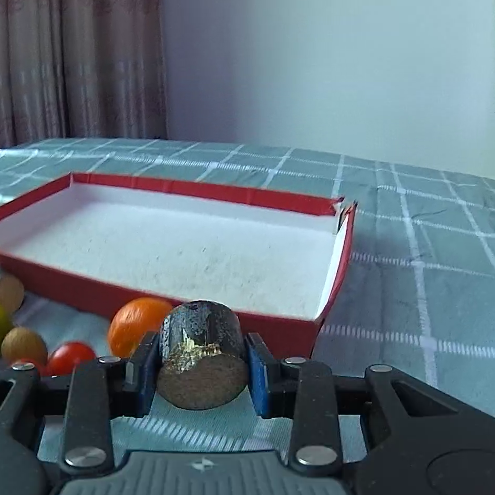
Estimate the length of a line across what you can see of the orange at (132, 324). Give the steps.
Actual size ≈ 4.0 cm
Edge pixels: (109, 346), (162, 299)
Apparent size = √((162 − 109)² + (346 − 299)²) = 71 px
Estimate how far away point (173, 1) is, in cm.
125.2
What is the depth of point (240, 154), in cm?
65.1
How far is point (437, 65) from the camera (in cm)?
85.3
